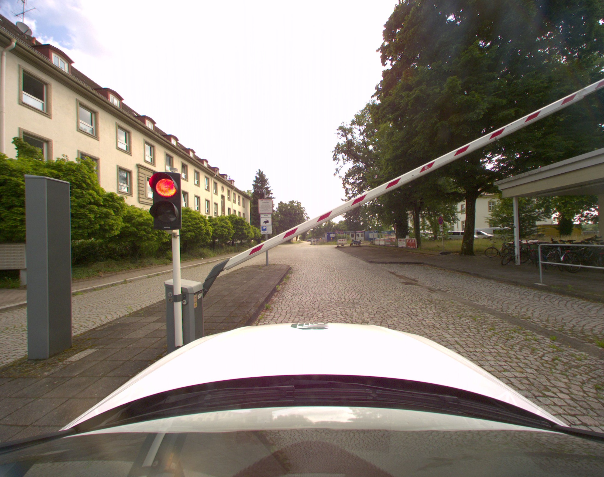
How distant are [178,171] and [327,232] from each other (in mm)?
55523

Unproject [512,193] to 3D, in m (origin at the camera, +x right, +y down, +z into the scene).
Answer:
(8.99, -1.89, 9.88)

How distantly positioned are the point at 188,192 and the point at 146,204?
311 inches

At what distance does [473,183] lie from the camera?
1319cm

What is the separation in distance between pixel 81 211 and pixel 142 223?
443 cm

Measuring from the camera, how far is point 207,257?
2187 cm

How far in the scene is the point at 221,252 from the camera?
84.9 ft

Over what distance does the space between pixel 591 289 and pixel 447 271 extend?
184 inches

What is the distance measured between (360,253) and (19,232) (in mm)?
21415

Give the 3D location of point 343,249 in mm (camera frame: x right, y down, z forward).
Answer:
(5396, 1747, 32669)

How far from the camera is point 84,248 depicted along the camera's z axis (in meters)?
14.0

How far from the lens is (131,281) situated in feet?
34.8

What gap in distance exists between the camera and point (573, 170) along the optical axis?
7.53 meters

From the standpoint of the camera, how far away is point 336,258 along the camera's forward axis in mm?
18726

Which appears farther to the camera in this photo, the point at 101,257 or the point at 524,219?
the point at 524,219

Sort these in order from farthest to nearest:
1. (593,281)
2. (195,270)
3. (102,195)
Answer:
1. (195,270)
2. (102,195)
3. (593,281)

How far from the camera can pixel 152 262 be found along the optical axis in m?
15.0

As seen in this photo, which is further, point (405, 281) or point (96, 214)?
point (96, 214)

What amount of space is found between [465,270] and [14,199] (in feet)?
55.1

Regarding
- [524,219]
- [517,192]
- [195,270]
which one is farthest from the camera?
[524,219]

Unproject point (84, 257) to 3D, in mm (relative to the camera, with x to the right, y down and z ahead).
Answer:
(-14118, 1261, 14393)

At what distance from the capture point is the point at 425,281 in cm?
857

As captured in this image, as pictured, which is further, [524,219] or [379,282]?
[524,219]
